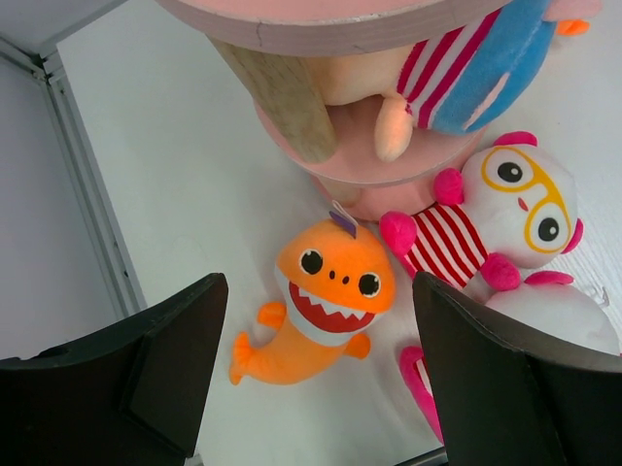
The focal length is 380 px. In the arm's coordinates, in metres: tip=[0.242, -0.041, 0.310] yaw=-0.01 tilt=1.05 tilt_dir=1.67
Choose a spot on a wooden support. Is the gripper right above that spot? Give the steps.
Wooden support: at (279, 83)
Spot straight below the gripper: (365, 291)
Error right in the image ≈ -0.014 m
Error up in the image ≈ 0.082 m
Image right, in the arm's axes = (cos(yaw), sin(yaw)) = (cos(-0.01), sin(-0.01)) = (1.000, -0.010)
Image up, in the arm's axes = (-sin(yaw), cos(yaw)) = (0.010, 1.000)
Move = error right * image right + error up * image up = -0.014 * (1.000, -0.010) + 0.082 * (0.010, 1.000) = (-0.013, 0.082) m
Goal = tip + move = (0.242, -0.041) + (-0.013, 0.082) = (0.229, 0.041) m
Distance to move = sqrt((-0.013)^2 + 0.082^2) = 0.083 m
Lined up (within 0.02 m)? 0.083 >= 0.02, so no
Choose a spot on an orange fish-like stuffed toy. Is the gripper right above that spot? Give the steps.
Orange fish-like stuffed toy: at (335, 279)
Spot straight below the gripper: (365, 291)
Error right in the image ≈ -0.025 m
Error up in the image ≈ 0.012 m
Image right, in the arm's axes = (cos(yaw), sin(yaw)) = (cos(-0.01), sin(-0.01)) = (1.000, -0.010)
Image up, in the arm's axes = (-sin(yaw), cos(yaw)) = (0.010, 1.000)
Move = error right * image right + error up * image up = -0.025 * (1.000, -0.010) + 0.012 * (0.010, 1.000) = (-0.025, 0.012) m
Goal = tip + move = (0.242, -0.041) + (-0.025, 0.012) = (0.217, -0.029) m
Distance to move = sqrt((-0.025)^2 + 0.012^2) = 0.028 m
Lined up (within 0.02 m)? 0.028 >= 0.02, so no
